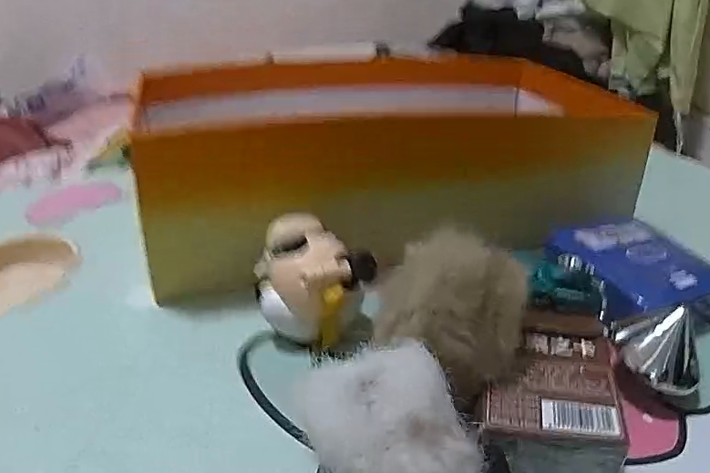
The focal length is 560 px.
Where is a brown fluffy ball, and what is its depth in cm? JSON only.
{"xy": [458, 292], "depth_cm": 14.2}
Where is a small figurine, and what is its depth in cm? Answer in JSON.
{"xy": [307, 275], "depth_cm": 17.1}
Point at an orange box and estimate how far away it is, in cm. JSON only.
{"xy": [393, 148], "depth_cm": 19.5}
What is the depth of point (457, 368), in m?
0.145
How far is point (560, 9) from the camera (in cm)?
125.3
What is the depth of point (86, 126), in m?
1.047
